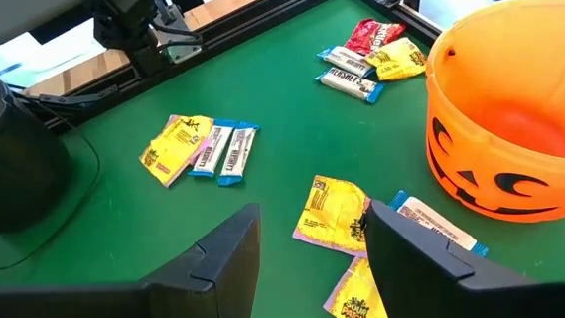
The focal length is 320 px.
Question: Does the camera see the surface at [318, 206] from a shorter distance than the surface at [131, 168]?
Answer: yes

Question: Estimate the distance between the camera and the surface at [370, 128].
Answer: approximately 39.6 cm

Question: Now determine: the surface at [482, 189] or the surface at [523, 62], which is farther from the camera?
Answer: the surface at [523, 62]

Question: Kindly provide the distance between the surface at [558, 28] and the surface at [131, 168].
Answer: approximately 49.8 cm

